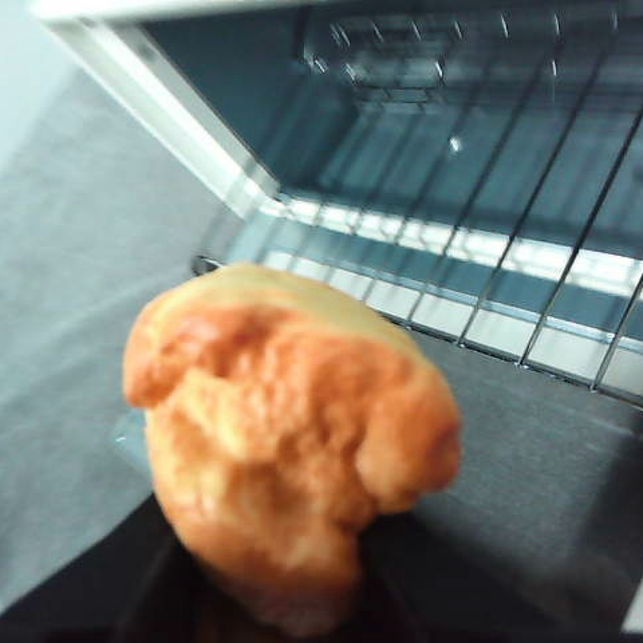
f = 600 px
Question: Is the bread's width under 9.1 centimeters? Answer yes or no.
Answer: yes

